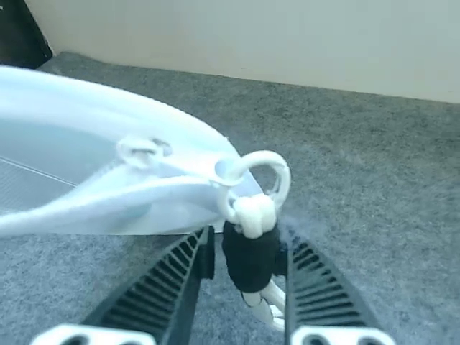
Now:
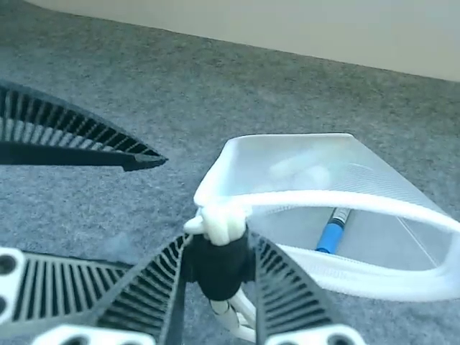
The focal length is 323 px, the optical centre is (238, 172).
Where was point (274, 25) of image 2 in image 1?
[353, 64]
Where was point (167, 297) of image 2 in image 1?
on the gripper
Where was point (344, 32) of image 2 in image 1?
[449, 67]
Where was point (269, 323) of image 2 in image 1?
on the gripper
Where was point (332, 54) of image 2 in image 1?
[432, 93]
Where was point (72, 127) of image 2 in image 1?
moved
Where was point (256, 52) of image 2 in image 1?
[331, 96]
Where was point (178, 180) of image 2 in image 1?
hidden
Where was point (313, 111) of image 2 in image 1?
[418, 175]
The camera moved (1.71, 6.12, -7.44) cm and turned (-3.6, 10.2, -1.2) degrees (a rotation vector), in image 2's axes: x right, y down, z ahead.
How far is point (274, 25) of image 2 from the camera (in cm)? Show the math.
Same point in image 1: (353, 64)
Lens distortion: small
Without the rotation = (353, 64) rotated by (3.6, -10.2, 1.2) degrees = (296, 48)
Disparity in y = 48 - 25 = 23 px
Pixels from centre = 48 - 172 = -124 px
Depth = (focal length · move down - pixels from centre · move ahead) / disparity = (323 · 6.12 - (-124) · (-7.44)) / 23 = (1976.76 - 922.56) / 23 = 1054.2 / 23 = 45.8 cm
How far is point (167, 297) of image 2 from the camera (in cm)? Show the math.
Same point in image 1: it moves with the camera, so can't triangulate
Depth by eye ≈ 8.6 cm
